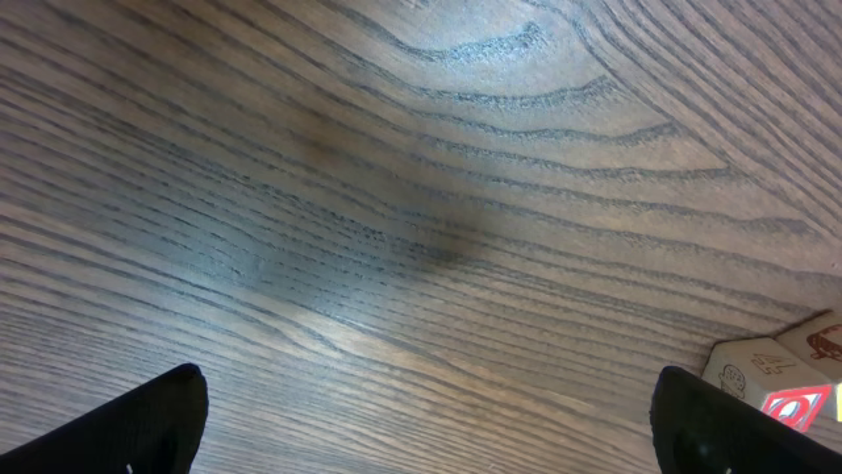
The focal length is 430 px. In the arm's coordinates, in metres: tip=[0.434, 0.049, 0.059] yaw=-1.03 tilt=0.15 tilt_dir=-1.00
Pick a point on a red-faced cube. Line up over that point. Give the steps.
Red-faced cube: pixel (758, 373)
Where the gripper would land: (393, 251)
Offset right in the image ≈ 0.156 m
Offset up in the image ≈ -0.060 m
Image right, in the arm's axes = (cos(yaw), sin(yaw)) = (cos(-1.03), sin(-1.03)) = (0.515, -0.857)
Image up, in the arm's axes = (-sin(yaw), cos(yaw)) = (0.857, 0.515)
Move = offset right × image right + offset up × image up = 0.156 × (0.515, -0.857) + (-0.060) × (0.857, 0.515) = (0.029, -0.165) m
Goal = tip + move = (0.434, 0.049) + (0.029, -0.165) = (0.463, -0.116) m
Distance to move = √(0.029² + (-0.165)²) = 0.168 m
Lined up before the move (within 0.02 m)? 0.168 ≥ 0.02, so no
